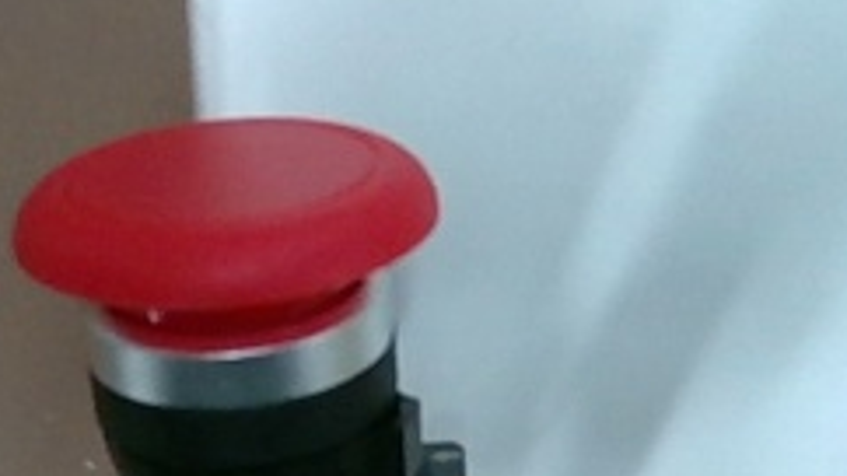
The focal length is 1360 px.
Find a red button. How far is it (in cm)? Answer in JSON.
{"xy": [222, 232], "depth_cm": 12.3}
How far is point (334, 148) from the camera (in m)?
0.141
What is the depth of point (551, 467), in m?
0.250
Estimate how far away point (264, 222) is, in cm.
12.4
